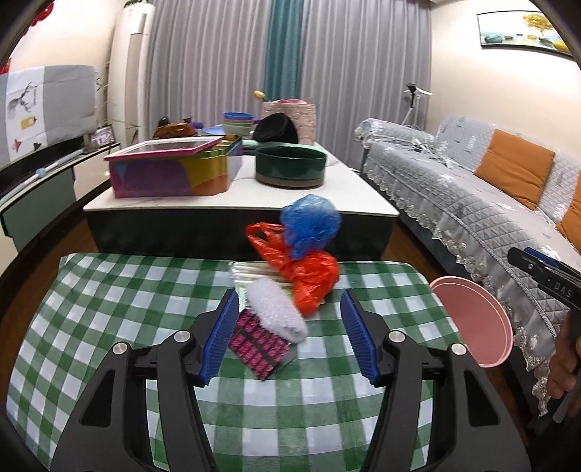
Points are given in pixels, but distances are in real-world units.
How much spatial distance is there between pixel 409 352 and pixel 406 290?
31.5cm

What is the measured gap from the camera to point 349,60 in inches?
63.77

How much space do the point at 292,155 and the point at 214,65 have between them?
194.3 cm

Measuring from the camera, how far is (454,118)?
1.31 metres

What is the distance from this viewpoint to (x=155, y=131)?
39.6 cm

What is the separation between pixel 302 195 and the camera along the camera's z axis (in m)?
0.38

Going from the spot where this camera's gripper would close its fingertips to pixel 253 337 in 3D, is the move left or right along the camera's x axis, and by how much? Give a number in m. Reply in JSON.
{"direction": "left", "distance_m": 0.042}

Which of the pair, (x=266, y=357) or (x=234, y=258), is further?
(x=234, y=258)

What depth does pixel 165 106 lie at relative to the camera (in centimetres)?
167.9

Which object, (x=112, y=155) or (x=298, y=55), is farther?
(x=298, y=55)

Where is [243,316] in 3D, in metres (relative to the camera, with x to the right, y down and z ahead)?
(-0.054, 0.090, 0.239)

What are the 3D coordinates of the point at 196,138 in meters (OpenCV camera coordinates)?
(-0.187, -0.195, 0.386)

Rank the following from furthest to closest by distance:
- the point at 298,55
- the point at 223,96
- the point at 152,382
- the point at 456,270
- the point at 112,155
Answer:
the point at 223,96
the point at 298,55
the point at 456,270
the point at 112,155
the point at 152,382

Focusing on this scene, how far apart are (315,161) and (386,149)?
3.868ft

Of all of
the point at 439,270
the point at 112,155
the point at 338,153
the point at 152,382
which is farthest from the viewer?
the point at 338,153

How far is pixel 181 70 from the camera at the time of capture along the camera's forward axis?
1.51 m

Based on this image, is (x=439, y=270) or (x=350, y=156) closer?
(x=439, y=270)

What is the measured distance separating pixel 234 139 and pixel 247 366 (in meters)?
0.46

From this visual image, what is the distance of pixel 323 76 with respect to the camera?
1.72 m

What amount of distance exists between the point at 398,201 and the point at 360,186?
857 mm

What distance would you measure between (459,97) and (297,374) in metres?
2.31

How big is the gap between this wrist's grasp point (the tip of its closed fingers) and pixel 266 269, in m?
0.20

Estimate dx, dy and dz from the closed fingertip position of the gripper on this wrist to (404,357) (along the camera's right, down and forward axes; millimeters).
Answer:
(39, 7, -69)

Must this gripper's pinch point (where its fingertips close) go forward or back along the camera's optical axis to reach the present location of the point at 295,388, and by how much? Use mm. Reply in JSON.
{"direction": "forward", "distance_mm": 66}

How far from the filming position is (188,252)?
13.97 inches

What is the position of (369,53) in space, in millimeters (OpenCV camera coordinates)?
(783, -1825, 1567)

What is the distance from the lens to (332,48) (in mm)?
1549
